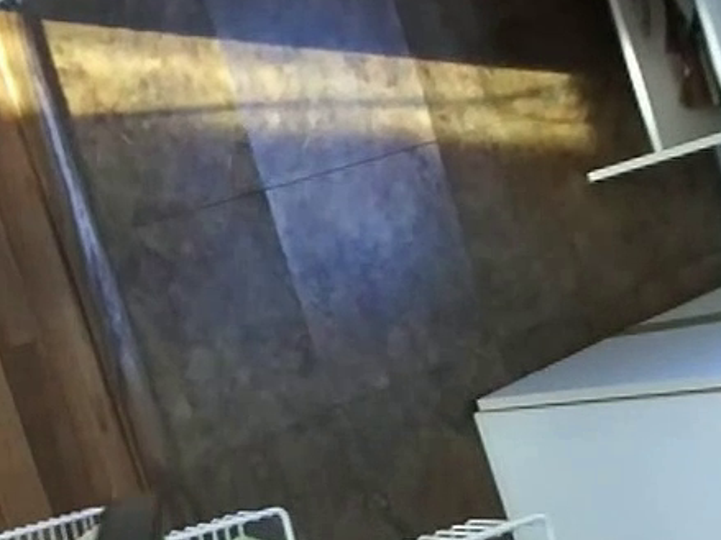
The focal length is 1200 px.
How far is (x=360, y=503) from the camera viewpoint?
4.991 feet

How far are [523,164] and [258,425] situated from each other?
0.568m

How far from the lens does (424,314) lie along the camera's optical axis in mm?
1625

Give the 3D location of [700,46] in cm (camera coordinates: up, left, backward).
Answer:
(29.9, -45.8, -172.7)

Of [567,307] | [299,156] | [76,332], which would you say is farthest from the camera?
[567,307]

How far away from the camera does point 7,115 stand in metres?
1.357

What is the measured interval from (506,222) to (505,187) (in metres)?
0.049

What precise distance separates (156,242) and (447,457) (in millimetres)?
488

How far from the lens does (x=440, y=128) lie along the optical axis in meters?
1.686

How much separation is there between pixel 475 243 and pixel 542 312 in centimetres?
14.6

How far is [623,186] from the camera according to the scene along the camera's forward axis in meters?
1.854

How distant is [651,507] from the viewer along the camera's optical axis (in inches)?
54.20

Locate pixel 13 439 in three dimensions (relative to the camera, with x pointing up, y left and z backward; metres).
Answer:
(-0.188, 0.386, -1.305)

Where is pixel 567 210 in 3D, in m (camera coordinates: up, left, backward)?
(0.082, -0.295, -1.790)

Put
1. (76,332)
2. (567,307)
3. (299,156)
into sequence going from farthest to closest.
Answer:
(567,307) > (299,156) > (76,332)

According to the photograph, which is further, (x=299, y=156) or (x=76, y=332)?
(x=299, y=156)

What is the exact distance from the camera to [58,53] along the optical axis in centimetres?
140.0

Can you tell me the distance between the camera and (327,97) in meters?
1.592

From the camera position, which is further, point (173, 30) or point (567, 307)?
point (567, 307)

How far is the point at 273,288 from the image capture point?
4.951 feet

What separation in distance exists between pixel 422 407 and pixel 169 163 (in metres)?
0.462

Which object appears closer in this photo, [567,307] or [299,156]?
[299,156]

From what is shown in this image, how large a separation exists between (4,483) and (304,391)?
0.398 metres
